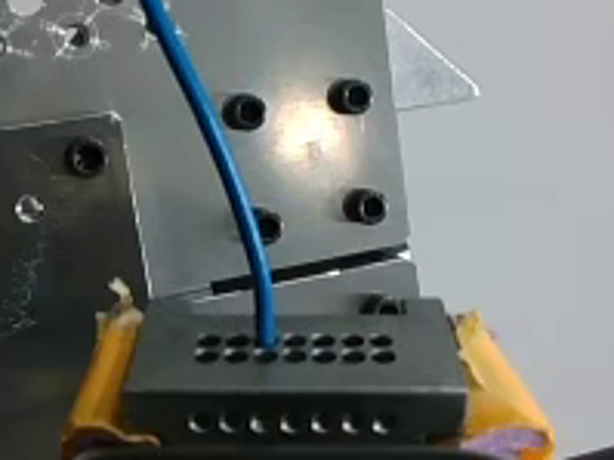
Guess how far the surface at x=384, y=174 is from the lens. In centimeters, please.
25 centimeters

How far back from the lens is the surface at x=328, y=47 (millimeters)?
246 millimeters

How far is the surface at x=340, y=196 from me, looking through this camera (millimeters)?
252 millimeters

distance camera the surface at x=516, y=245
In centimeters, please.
31 centimeters

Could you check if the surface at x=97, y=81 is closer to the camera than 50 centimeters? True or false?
true

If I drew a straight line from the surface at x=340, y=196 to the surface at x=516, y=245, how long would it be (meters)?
0.09 meters

